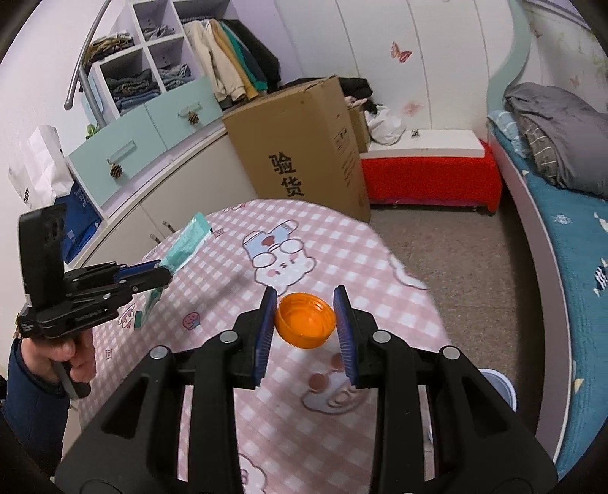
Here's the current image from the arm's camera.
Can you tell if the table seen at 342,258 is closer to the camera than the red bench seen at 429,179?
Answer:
Yes.
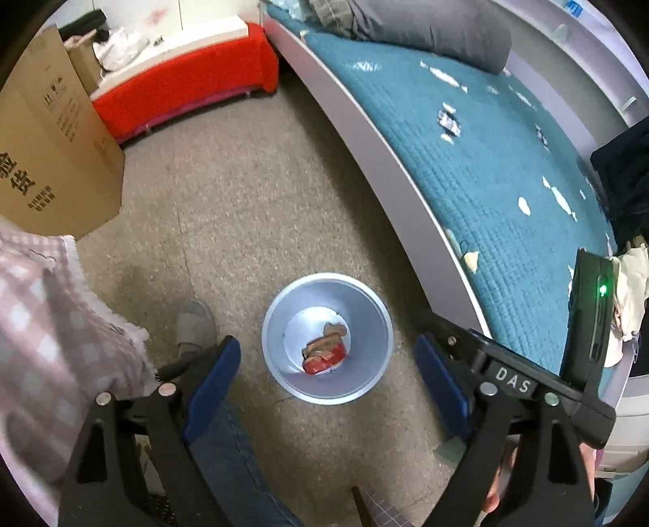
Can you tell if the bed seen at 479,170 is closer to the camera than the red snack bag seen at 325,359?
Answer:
Yes.
